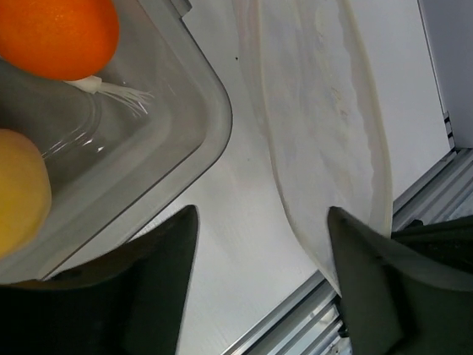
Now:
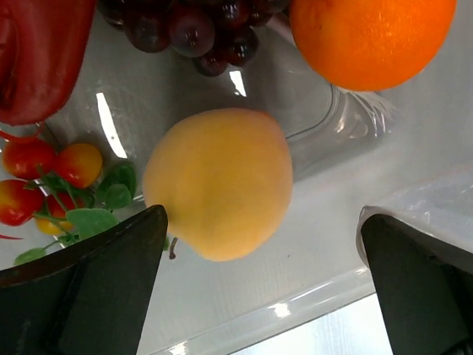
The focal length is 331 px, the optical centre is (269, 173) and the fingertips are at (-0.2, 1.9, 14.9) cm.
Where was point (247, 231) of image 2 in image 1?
out of view
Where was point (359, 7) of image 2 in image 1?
[11, 8]
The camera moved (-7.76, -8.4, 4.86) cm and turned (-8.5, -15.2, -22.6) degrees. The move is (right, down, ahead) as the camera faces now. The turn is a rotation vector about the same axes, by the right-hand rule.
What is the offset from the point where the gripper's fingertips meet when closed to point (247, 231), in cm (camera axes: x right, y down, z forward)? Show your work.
In image 1: out of view, so can't triangulate
Estimated depth ≈ 16.0 cm
Right of the camera = (x − centre x) × depth / focal length = (247 − 269) × 16.0 / 331 = -1.1 cm
Down from the camera = (y − centre y) × depth / focal length = (231 − 173) × 16.0 / 331 = 2.8 cm
Offset = (right, down, depth) − fingertips = (-1.1, 2.8, 16.0) − (-0.2, 1.9, 14.9) = (-0.9, 0.9, 1.1) cm
Is that point where the fingertips would close? maybe
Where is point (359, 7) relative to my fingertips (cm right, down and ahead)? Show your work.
In image 1: (11, 8)
Lens distortion: small
With the camera's turn undone = (11, 8) rotated by (8.5, 15.2, 22.6) degrees = (195, -101)
Disparity in x = 195 − 359 = -164 px
Pixels from centre = 195 − 269 = -74 px
Depth = (focal length × move right − pixels from centre × move ahead) / disparity = (331 × (-7.76) − (-74) × 4.86) / (-164) = (-2568.56 − (-359.64)) / (-164) = -2208.92 / (-164) = 13.5 cm
Right of the camera = (x − centre x) × depth / focal length = (359 − 269) × 13.5 / 331 = 3.7 cm
Down from the camera = (y − centre y) × depth / focal length = (7 − 173) × 13.5 / 331 = -6.8 cm
Offset = (right, down, depth) − fingertips = (3.7, -6.8, 13.5) − (-0.2, 1.9, 14.9) = (3.9, -8.7, -1.4) cm
Is that point where the fingertips would close? no
